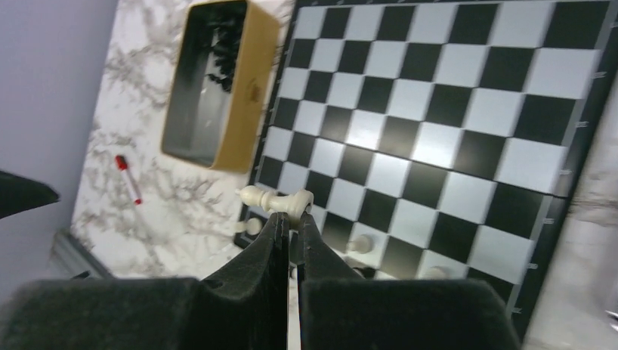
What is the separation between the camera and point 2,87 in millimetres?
573

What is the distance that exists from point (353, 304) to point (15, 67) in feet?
2.585

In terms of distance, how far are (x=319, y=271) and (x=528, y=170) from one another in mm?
205

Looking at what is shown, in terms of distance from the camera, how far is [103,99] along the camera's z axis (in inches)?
24.66

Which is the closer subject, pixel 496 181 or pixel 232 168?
pixel 496 181

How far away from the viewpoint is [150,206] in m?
0.506

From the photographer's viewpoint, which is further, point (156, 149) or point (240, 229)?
point (156, 149)

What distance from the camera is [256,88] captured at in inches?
14.60

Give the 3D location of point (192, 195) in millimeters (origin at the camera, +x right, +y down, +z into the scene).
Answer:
(-161, 28, 450)

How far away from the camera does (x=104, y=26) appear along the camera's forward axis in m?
0.666

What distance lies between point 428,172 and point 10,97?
72.6 cm

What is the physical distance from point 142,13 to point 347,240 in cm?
54.6

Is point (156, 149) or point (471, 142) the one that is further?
point (156, 149)

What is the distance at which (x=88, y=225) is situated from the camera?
62.3 centimetres

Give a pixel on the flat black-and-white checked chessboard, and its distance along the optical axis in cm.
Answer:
(438, 108), 25.9 cm

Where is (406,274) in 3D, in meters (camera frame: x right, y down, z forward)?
(0.078, 0.080, 0.262)

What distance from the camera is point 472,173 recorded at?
0.792 feet

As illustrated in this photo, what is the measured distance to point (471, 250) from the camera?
0.779 feet
